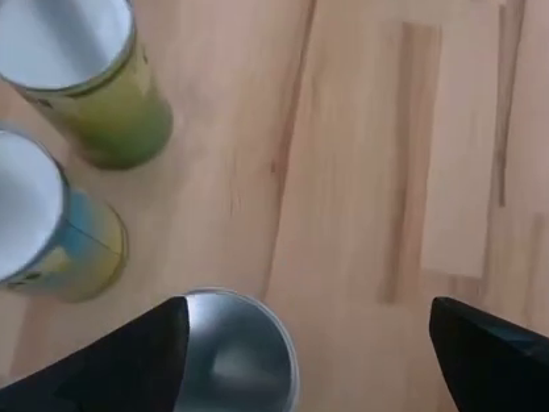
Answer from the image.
Relative to where the gripper currently aims, the silver-topped can at [232, 367] lies 2.8 cm to the left and 4.6 cm down.
The approach depth from the fingertips to the silver-topped can at [232, 367] is about 3.8 cm.
